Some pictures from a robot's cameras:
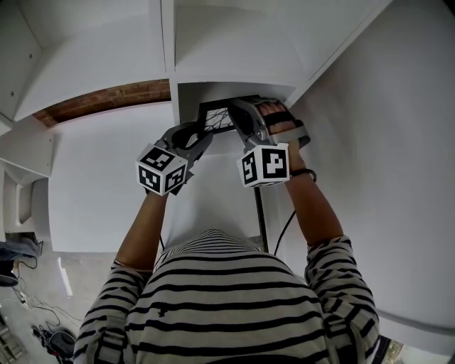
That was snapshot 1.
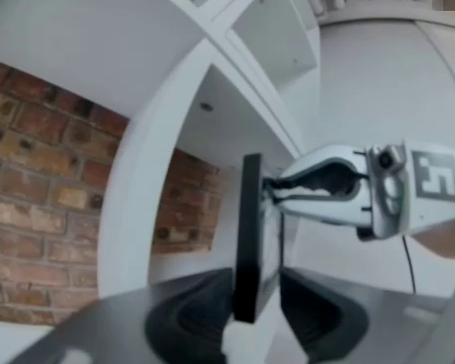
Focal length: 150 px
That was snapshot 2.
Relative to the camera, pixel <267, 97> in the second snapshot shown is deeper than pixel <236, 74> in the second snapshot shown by 3.2 centimeters.
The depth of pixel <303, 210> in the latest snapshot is 13.1 centimeters.
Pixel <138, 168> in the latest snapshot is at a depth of 7.2 centimeters.
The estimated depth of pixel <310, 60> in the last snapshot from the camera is 31.1 centimeters.
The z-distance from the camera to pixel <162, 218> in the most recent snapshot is 38.9 centimeters.
